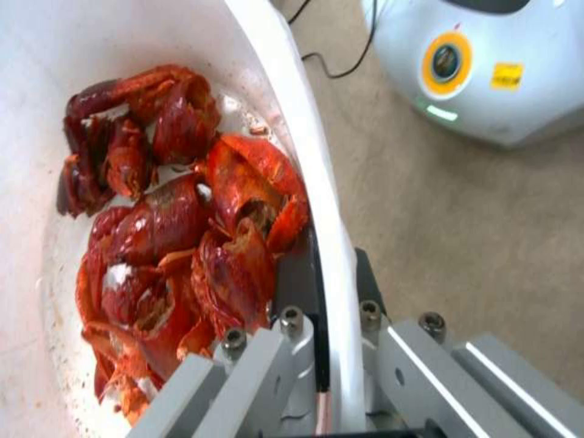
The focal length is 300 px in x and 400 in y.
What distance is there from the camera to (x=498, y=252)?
0.680 meters

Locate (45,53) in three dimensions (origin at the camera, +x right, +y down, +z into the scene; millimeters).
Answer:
(-139, -70, 165)

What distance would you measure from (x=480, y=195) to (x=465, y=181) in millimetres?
40

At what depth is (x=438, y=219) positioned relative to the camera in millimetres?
746

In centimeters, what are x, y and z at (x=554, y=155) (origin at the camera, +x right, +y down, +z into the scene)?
(55.8, -10.2, 62.2)

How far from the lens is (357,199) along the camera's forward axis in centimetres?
85.4

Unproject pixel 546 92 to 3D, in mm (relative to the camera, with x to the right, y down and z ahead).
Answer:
(399, -149, 459)

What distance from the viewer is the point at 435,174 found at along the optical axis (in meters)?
0.750

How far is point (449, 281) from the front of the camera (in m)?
0.732

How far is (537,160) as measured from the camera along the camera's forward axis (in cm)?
63.9

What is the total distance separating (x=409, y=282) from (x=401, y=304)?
5.1cm

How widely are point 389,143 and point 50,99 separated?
2.514ft

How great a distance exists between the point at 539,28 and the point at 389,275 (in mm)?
509

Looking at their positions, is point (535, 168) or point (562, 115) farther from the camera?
point (535, 168)

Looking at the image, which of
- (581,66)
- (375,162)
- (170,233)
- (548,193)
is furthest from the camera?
(375,162)

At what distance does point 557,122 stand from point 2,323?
74.0 centimetres

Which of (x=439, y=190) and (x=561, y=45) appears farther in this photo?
(x=439, y=190)

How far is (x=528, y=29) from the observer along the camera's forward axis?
44.1 centimetres

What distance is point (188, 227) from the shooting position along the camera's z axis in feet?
0.499

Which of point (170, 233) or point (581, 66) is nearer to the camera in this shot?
point (170, 233)

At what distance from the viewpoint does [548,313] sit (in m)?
0.633

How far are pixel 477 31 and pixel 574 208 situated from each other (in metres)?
0.386

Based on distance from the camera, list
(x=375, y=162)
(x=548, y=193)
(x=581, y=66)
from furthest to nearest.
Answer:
(x=375, y=162) > (x=548, y=193) > (x=581, y=66)
